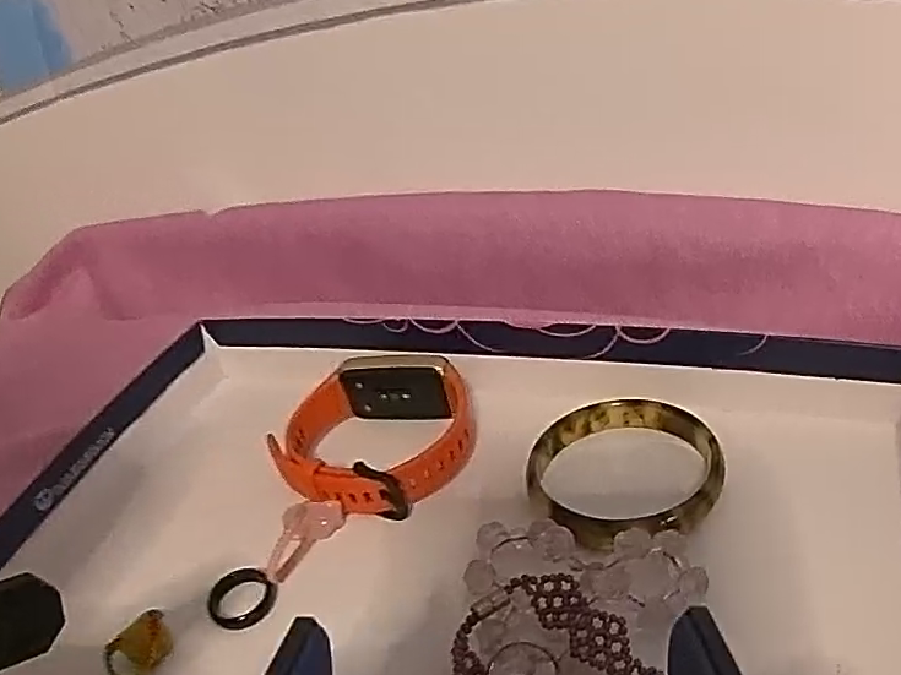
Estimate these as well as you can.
- Who's farther from the camera here, the tray at 835,546 or the orange watch at 372,386? Tell me briefly.
- My answer is the orange watch.
- What would you say the width of the orange watch at 372,386 is? Tell me briefly.
- About 6.8 cm, judging by the image.
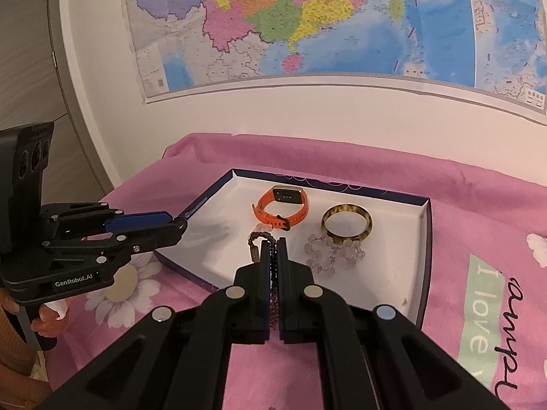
- What would you say the width of the watch at 287,194 is? Tell me briefly.
- About 7.0 cm, judging by the image.
